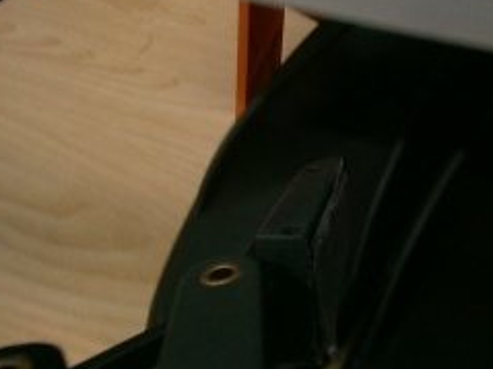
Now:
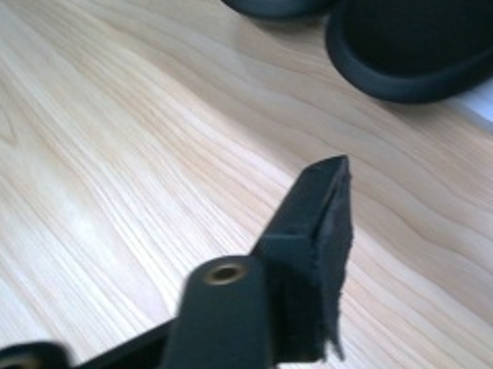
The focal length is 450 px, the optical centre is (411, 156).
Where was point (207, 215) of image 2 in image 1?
out of view
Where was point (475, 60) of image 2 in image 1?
out of view
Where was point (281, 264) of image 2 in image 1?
on the gripper
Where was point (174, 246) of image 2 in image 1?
out of view
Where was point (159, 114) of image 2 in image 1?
out of view
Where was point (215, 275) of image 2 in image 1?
on the gripper
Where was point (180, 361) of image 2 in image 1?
on the gripper
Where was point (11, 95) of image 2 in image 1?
out of view
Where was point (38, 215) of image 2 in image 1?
out of view
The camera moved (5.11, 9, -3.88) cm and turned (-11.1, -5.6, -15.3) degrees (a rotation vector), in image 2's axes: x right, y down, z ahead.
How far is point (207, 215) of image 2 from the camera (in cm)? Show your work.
In image 1: out of view, so can't triangulate
Depth by eye ≈ 22.5 cm
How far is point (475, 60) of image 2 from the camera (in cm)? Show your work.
In image 1: out of view, so can't triangulate
Depth by eye ≈ 21.5 cm
